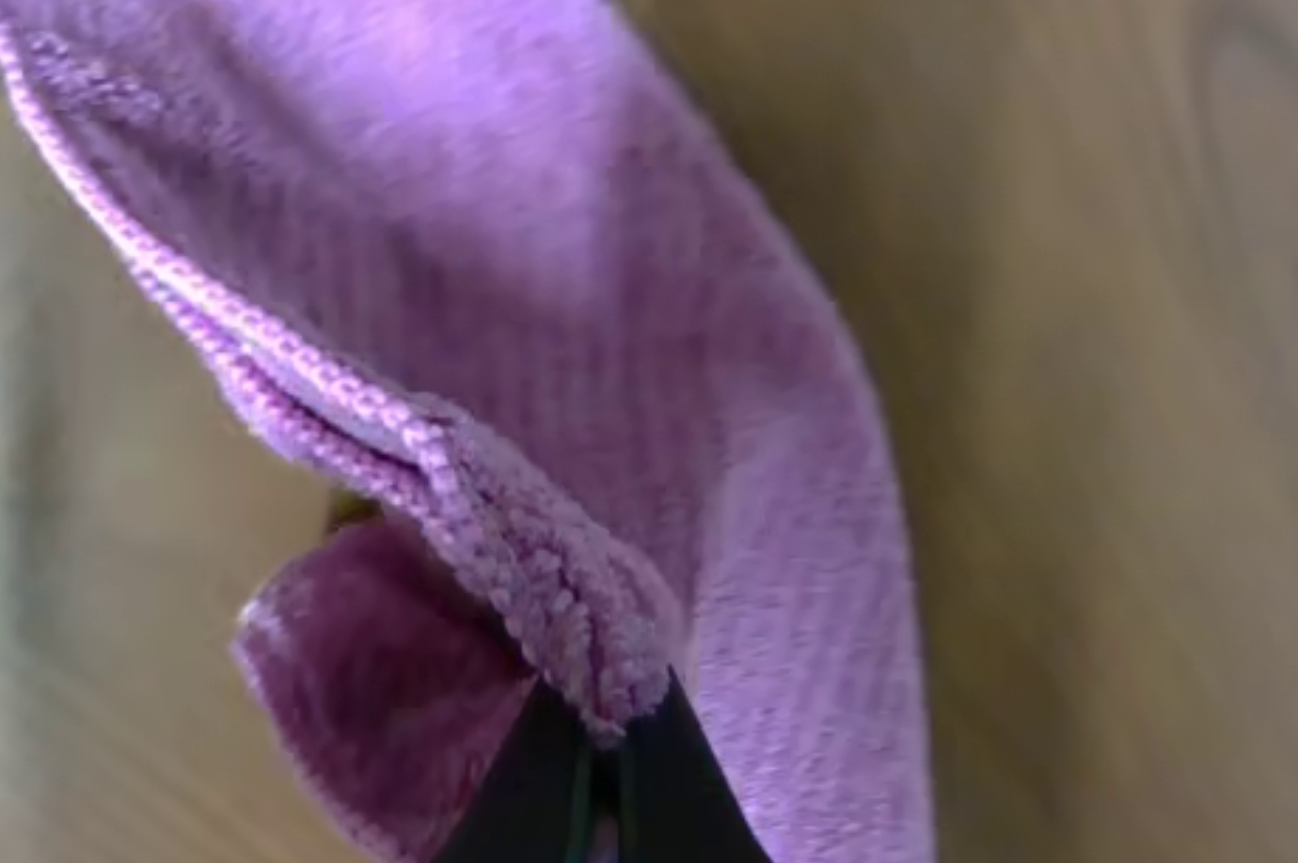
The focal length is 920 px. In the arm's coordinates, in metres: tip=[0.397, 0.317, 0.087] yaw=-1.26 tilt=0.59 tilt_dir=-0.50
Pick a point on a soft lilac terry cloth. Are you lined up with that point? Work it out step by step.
Soft lilac terry cloth: pixel (551, 320)
Where the gripper would land: (401, 567)
Offset right in the image ≈ 0.030 m
Offset up in the image ≈ 0.048 m
Image right, in the arm's axes = (cos(yaw), sin(yaw)) = (cos(-1.26), sin(-1.26)) = (0.306, -0.952)
Image up, in the arm's axes = (-sin(yaw), cos(yaw)) = (0.952, 0.306)
Move = offset right × image right + offset up × image up = 0.030 × (0.306, -0.952) + 0.048 × (0.952, 0.306) = (0.055, -0.014) m
New position = tip + move = (0.397, 0.317) + (0.055, -0.014) = (0.452, 0.303) m
Distance to move = √(0.055² + (-0.014)²) = 0.057 m
Lined up (within 0.02 m)? 0.057 ≥ 0.02, so no
